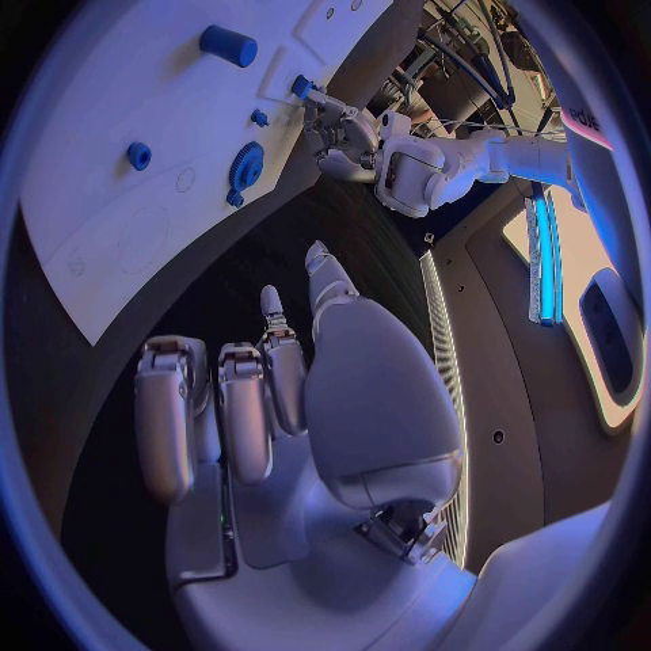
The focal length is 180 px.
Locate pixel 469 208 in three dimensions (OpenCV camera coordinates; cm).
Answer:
(216.3, -136.0, 191.0)

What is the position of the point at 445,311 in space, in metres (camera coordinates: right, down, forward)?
(1.422, -0.128, 1.793)

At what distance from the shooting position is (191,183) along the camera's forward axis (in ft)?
0.467

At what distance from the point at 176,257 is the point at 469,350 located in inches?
77.37

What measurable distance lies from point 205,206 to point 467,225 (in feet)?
9.794

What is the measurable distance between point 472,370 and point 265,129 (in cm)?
182.9

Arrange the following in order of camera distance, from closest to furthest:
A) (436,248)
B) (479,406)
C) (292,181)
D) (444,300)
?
(292,181), (479,406), (444,300), (436,248)

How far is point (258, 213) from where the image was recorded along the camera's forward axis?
0.408 m

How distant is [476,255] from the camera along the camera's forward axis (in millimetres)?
1645

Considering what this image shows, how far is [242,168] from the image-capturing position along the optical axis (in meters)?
0.192

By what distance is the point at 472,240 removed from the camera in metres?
1.766

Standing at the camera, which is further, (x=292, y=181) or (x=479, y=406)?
(x=479, y=406)

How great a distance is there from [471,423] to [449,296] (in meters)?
1.222

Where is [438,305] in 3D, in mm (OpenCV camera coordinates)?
(1414, -187, 1916)

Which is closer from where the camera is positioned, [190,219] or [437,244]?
[190,219]

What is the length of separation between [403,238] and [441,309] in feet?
3.355

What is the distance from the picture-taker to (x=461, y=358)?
4.564 ft

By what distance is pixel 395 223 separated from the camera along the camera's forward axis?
7.601 feet

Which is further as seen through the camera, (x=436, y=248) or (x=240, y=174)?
(x=436, y=248)

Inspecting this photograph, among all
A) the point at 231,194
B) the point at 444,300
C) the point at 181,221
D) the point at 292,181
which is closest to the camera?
the point at 181,221

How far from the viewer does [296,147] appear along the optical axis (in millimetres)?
320

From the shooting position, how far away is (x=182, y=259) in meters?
0.224

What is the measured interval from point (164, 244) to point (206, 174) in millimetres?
80
